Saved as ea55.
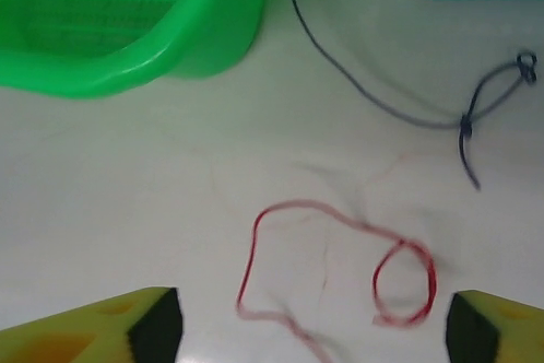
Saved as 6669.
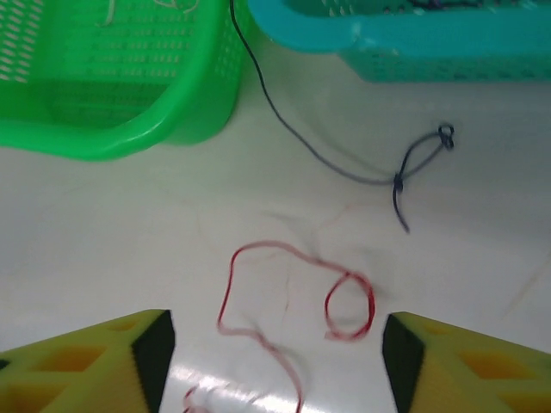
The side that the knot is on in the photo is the right.
